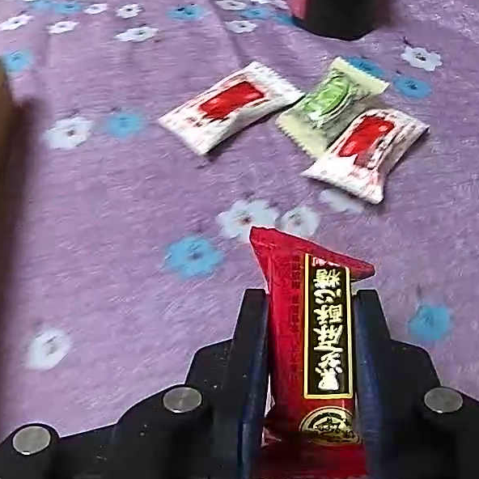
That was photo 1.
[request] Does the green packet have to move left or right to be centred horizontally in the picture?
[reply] left
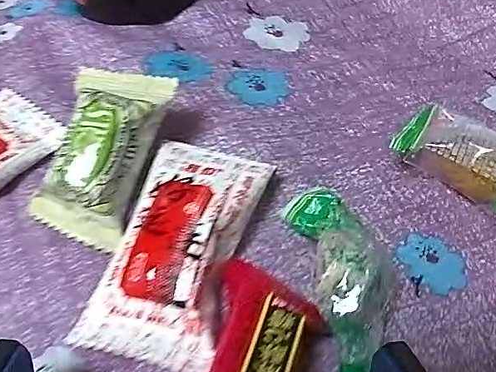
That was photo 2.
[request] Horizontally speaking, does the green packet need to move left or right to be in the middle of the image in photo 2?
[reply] right
